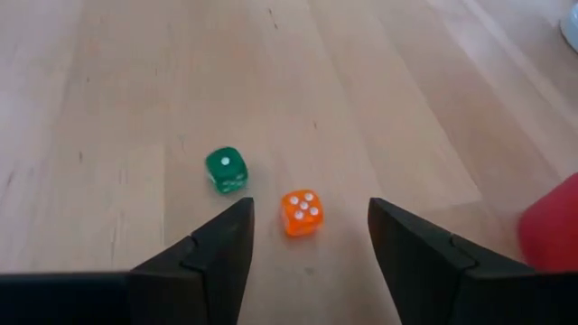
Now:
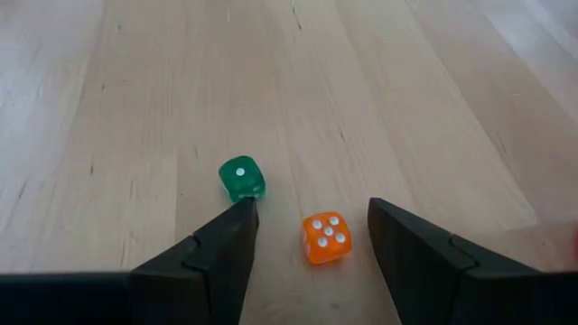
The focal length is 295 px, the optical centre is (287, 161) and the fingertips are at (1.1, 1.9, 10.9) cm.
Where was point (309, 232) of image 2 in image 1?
[287, 208]
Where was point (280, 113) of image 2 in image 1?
[261, 109]
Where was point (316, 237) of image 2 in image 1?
[293, 212]
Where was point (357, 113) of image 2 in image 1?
[329, 108]
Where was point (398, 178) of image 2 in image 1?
[365, 165]
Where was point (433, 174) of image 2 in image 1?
[395, 162]
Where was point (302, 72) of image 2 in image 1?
[279, 70]
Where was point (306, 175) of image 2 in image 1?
[285, 163]
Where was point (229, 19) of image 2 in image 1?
[212, 22]
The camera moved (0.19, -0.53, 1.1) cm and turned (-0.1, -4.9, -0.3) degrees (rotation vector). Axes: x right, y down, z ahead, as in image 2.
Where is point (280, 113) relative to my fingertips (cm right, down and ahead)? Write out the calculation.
Match in image 1: (261, 109)
Lens distortion: small
Without the rotation = (261, 109) rotated by (0.1, 4.9, 0.3) degrees = (287, 109)
Parallax in x = 287 - 280 = 7 px, too small to triangulate
Depth by eye ≈ 12.9 cm
Right of the camera = (x - centre x) * depth / focal length = (280 - 287) * 12.9 / 295 = -0.3 cm
Down from the camera = (y - centre y) * depth / focal length = (113 - 161) * 12.9 / 295 = -2.1 cm
Offset = (right, down, depth) - fingertips = (-0.3, -2.1, 12.9) - (1.1, 1.9, 10.9) = (-1.4, -4.0, 2.0) cm
Between the fingers? no
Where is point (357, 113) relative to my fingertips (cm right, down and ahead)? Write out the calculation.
Match in image 1: (329, 108)
Lens distortion: small
Without the rotation = (329, 108) rotated by (0.1, 4.9, 0.3) degrees = (355, 107)
Parallax in y = 107 - 113 = -6 px, too small to triangulate
Depth by eye ≈ 13.0 cm
Right of the camera = (x - centre x) * depth / focal length = (357 - 287) * 13.0 / 295 = 3.1 cm
Down from the camera = (y - centre y) * depth / focal length = (113 - 161) * 13.0 / 295 = -2.1 cm
Offset = (right, down, depth) - fingertips = (3.1, -2.1, 13.0) - (1.1, 1.9, 10.9) = (2.0, -4.0, 2.1) cm
Between the fingers? no
